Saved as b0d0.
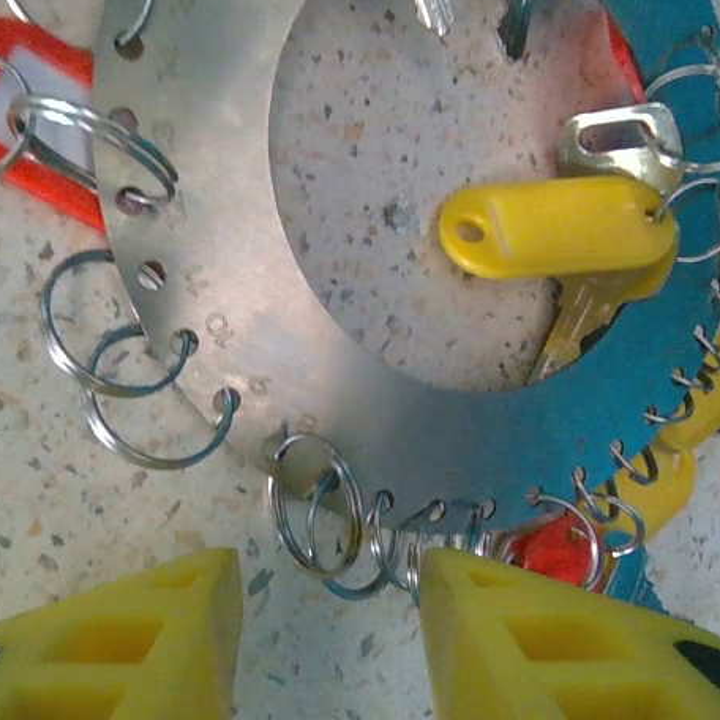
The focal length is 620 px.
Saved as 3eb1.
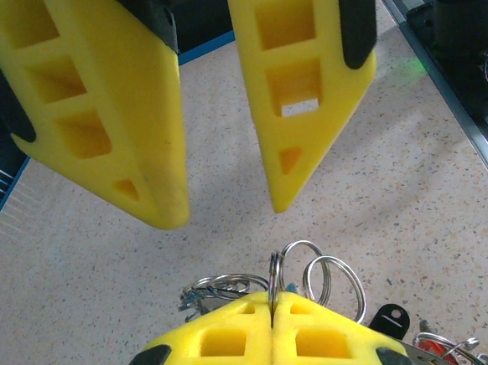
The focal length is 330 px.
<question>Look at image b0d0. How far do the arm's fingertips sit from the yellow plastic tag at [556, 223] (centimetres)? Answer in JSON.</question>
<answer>{"answer_cm": 8.0}</answer>
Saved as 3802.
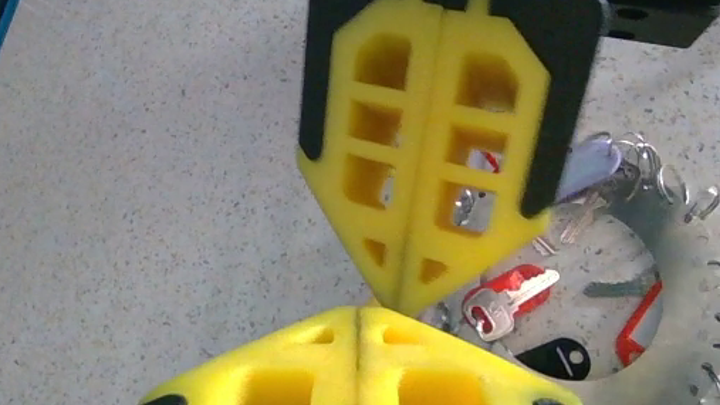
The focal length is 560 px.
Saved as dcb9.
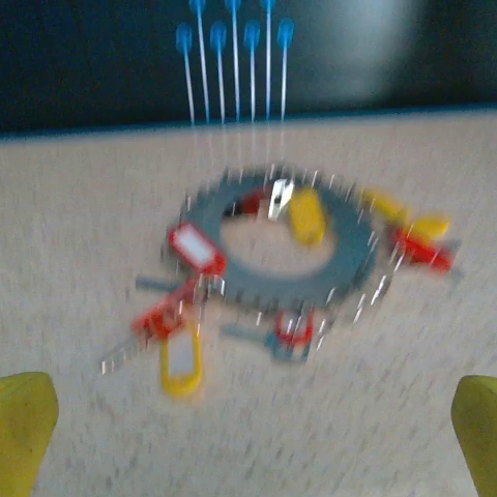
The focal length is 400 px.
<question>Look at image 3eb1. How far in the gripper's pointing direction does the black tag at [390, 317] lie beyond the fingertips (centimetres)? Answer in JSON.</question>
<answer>{"answer_cm": 9.3}</answer>
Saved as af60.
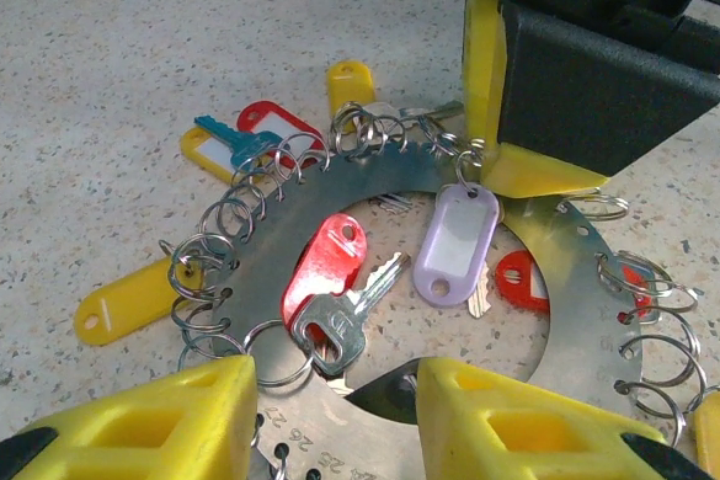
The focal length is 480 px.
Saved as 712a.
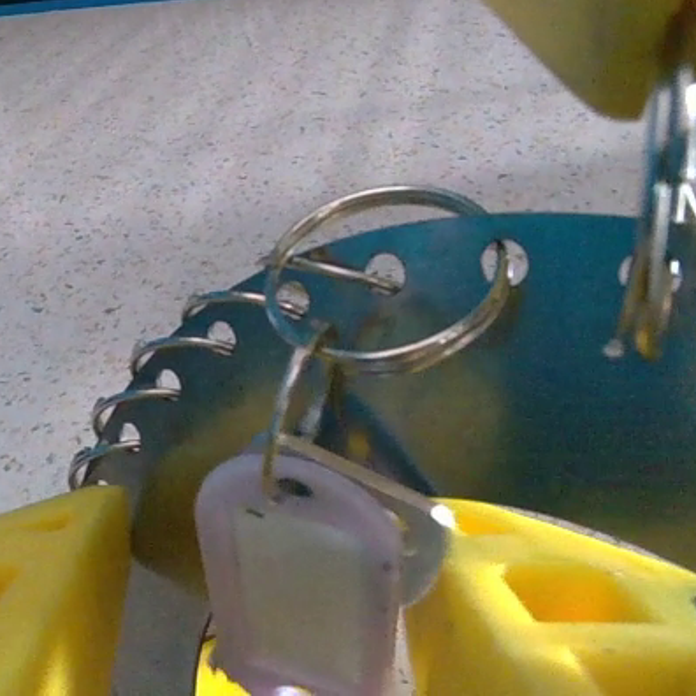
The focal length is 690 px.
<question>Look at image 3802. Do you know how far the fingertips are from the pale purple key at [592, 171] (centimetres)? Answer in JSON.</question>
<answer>{"answer_cm": 24.1}</answer>
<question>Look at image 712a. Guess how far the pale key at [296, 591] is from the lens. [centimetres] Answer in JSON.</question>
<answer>{"answer_cm": 6.6}</answer>
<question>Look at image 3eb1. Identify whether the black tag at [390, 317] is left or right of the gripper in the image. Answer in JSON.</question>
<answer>{"answer": "right"}</answer>
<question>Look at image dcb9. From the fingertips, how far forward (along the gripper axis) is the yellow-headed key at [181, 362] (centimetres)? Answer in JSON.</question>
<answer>{"answer_cm": 10.4}</answer>
